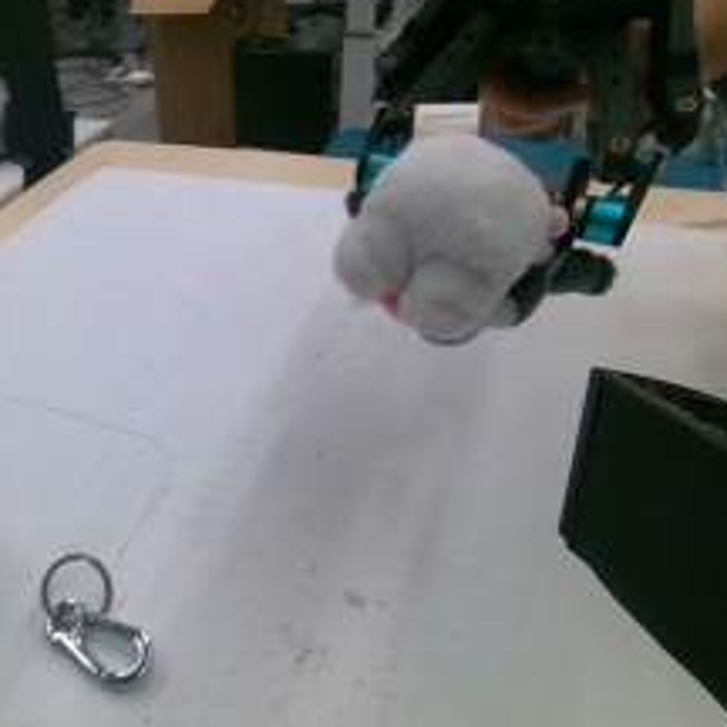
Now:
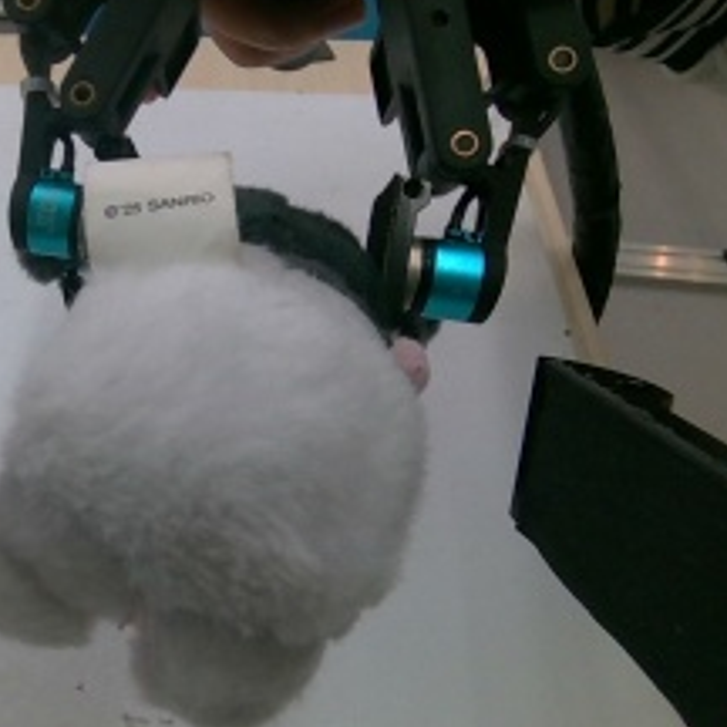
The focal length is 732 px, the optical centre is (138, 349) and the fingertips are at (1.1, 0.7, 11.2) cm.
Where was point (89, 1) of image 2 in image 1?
[419, 68]
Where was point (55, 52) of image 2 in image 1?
[394, 93]
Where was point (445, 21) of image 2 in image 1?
[618, 83]
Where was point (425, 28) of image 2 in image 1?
[605, 86]
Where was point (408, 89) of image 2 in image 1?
[593, 122]
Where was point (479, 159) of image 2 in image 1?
[628, 152]
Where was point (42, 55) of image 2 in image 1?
[387, 93]
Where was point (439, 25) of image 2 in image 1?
[614, 85]
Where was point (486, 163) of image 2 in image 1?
[633, 156]
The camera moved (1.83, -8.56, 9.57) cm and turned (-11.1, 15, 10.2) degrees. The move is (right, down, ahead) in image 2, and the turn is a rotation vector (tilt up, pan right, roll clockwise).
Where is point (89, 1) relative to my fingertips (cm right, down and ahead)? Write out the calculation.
Same point in image 1: (419, 68)
Lens distortion: small
With the camera's turn undone = (419, 68) rotated by (11.1, -15, -10.2) degrees = (165, -120)
Shift in y = -120 - 1 = -121 px
Pixels from centre = -120 - 349 = -469 px
Depth = (focal length * move down - pixels from centre * move ahead) / shift = (732 * (-8.56) - (-469) * 9.57) / (-121) = (-6265.92 - (-4488.33)) / (-121) = -1777.59 / (-121) = 14.7 cm
Right of the camera = (x - centre x) * depth / focal length = (89 - 138) * 14.7 / 732 = -1.0 cm
Down from the camera = (y - centre y) * depth / focal length = (1 - 349) * 14.7 / 732 = -7.0 cm
From the fingertips = (right, down, depth) - fingertips = (-1.0, -7.0, 14.7) - (1.1, 0.7, 11.2) = (-2.1, -7.7, 3.5) cm
Would the fingertips close on that exact spot? no
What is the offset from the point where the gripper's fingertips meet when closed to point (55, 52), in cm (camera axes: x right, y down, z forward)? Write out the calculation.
Same point in image 1: (394, 93)
Lens distortion: small
With the camera's turn undone = (394, 93) rotated by (11.1, -15, -10.2) degrees = (144, -90)
Shift in y = -90 - 52 = -142 px
Pixels from centre = -90 - 349 = -439 px
Depth = (focal length * move down - pixels from centre * move ahead) / shift = (732 * (-8.56) - (-439) * 9.57) / (-142) = (-6265.92 - (-4201.23)) / (-142) = -2064.69 / (-142) = 14.5 cm
Right of the camera = (x - centre x) * depth / focal length = (55 - 138) * 14.5 / 732 = -1.6 cm
Down from the camera = (y - centre y) * depth / focal length = (52 - 349) * 14.5 / 732 = -5.9 cm
From the fingertips = (right, down, depth) - fingertips = (-1.6, -5.9, 14.5) - (1.1, 0.7, 11.2) = (-2.7, -6.6, 3.3) cm
Would the fingertips close on that exact spot? no
